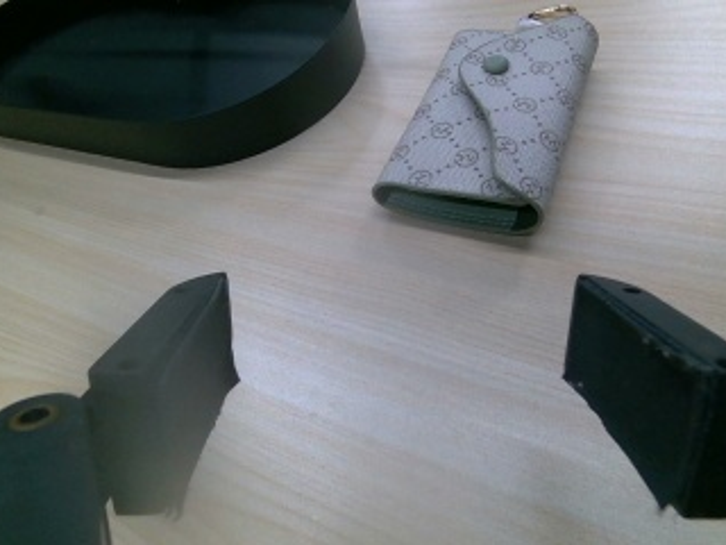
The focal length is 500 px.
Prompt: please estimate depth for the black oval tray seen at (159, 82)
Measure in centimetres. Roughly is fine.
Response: I'd estimate 30 centimetres.

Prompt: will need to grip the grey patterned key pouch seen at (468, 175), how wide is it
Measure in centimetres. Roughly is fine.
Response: It measures about 6 centimetres.

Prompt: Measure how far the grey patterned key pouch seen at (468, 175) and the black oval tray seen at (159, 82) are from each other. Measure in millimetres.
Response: ~216 millimetres

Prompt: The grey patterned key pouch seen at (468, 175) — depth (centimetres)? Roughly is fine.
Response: That's 18 centimetres.

